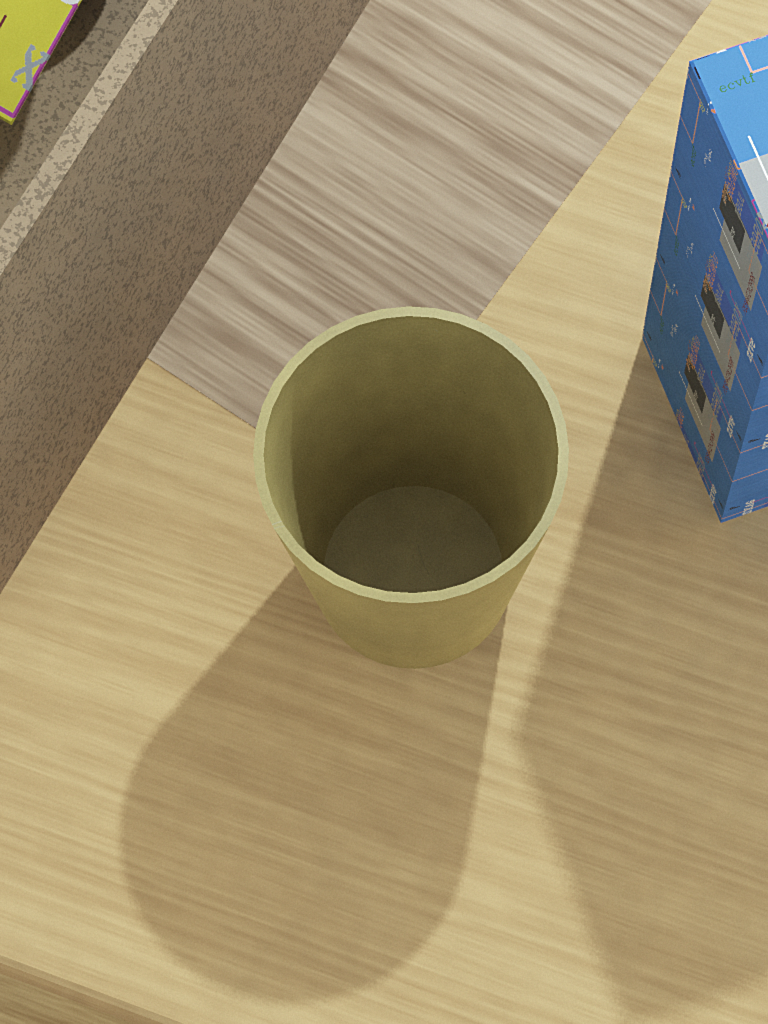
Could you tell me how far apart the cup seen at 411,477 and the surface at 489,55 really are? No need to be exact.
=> 16 cm.
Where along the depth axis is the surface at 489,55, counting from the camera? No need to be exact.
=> 105 cm.
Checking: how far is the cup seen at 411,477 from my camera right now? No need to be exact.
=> 99 cm.
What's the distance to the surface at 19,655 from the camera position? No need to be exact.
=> 98 cm.
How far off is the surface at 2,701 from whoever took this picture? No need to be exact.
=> 98 cm.
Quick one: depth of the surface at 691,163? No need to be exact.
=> 86 cm.
